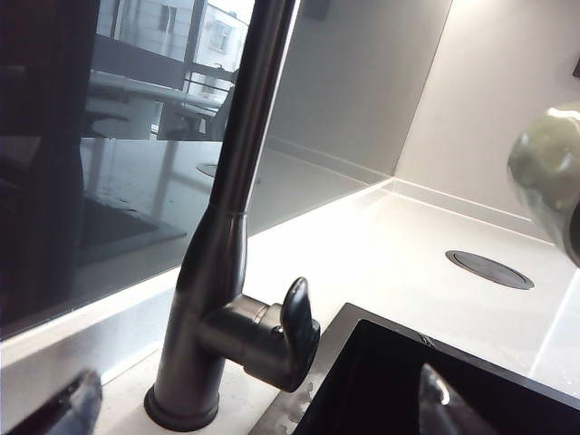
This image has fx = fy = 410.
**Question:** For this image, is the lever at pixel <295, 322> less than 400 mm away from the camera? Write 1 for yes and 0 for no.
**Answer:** 1

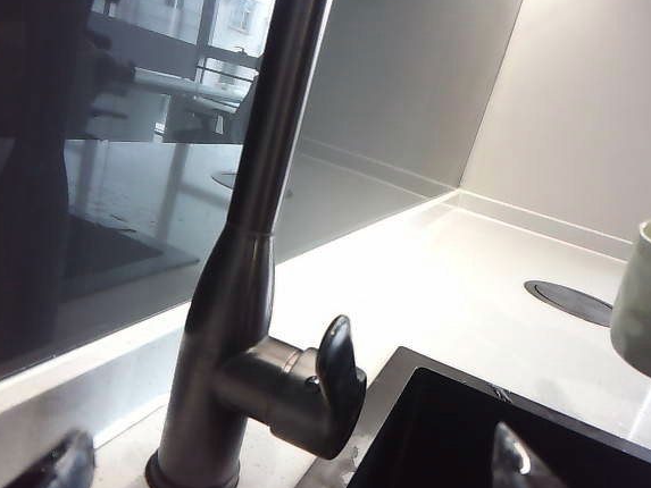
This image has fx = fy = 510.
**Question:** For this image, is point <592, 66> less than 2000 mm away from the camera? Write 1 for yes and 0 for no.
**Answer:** 1

